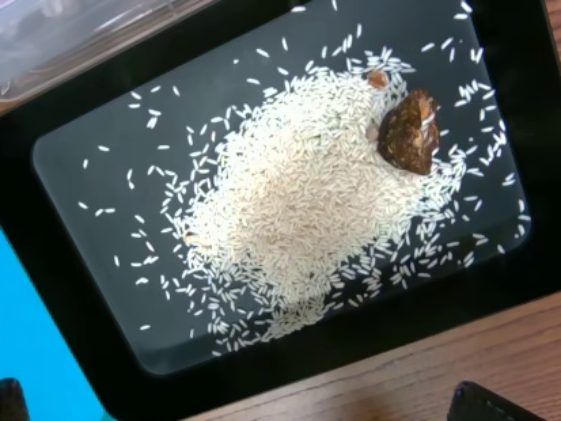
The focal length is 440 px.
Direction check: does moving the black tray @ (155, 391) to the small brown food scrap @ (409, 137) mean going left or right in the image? right
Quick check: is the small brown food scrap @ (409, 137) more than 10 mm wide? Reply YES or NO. YES
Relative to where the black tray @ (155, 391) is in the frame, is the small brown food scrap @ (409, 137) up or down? up
